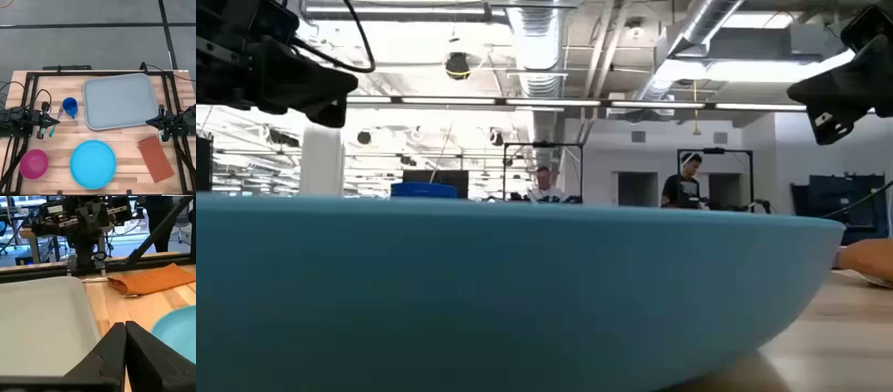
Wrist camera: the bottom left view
How far off is the brown-orange napkin at (153, 277) from whoever took this picture (cm)? A rough figure will do.
Answer: 65 cm
Distance of pixel (106, 323) from the lens (cm)? A rough figure will do.
Answer: 47 cm
Say whether pixel (167, 286) sits closer to the lens than pixel (17, 274) does. True or false?
Answer: true
What's the straight distance from the brown-orange napkin at (153, 277) over to pixel (14, 205) (cm)? A rough figure will do.
Answer: 421 cm
Pixel (106, 323) from pixel (17, 274), distance (cm)? A rough figure will do.
Answer: 42 cm
